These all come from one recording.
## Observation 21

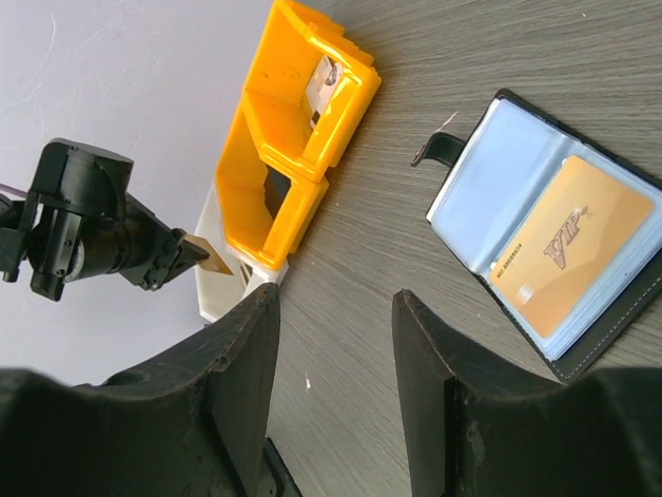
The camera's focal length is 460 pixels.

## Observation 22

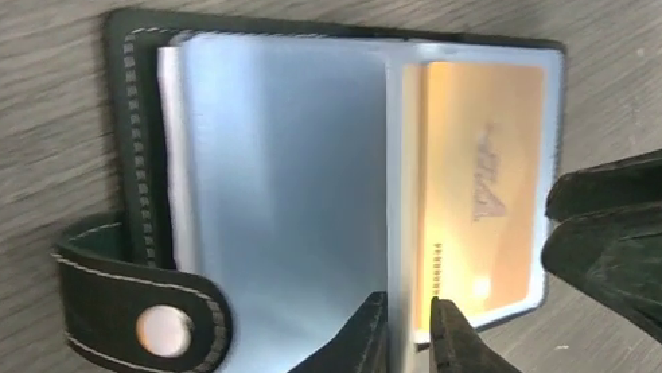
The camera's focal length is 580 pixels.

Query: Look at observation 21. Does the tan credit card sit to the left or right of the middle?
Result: right
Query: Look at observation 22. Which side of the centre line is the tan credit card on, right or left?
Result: right
